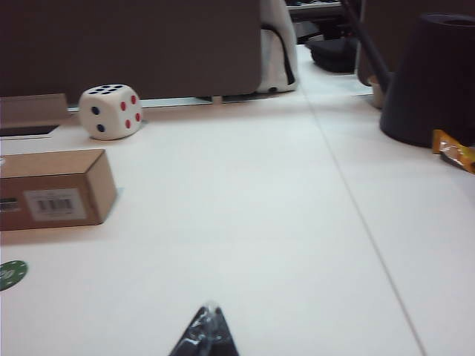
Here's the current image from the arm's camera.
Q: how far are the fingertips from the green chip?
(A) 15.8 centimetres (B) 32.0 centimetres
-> (B)
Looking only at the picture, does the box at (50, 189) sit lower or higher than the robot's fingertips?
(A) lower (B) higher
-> (B)
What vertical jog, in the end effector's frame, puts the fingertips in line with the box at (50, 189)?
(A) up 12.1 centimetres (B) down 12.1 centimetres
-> (B)
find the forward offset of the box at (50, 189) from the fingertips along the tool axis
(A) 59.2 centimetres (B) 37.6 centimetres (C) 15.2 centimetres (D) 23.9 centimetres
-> (D)
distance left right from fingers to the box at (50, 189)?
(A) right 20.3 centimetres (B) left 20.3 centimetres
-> (B)
